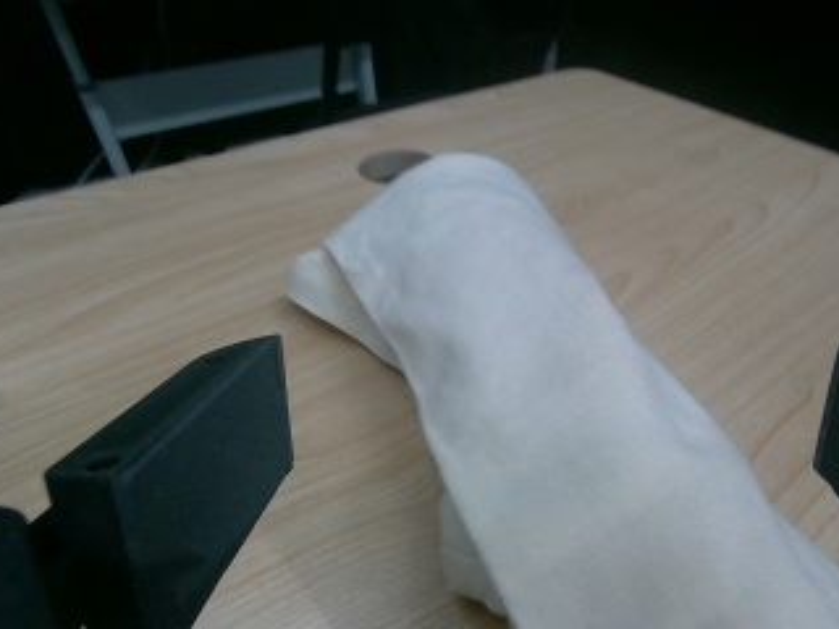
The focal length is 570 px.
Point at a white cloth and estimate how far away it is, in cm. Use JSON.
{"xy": [627, 530], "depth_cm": 11.9}
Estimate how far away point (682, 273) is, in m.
0.272
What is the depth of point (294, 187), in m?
0.333
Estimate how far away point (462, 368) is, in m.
0.156
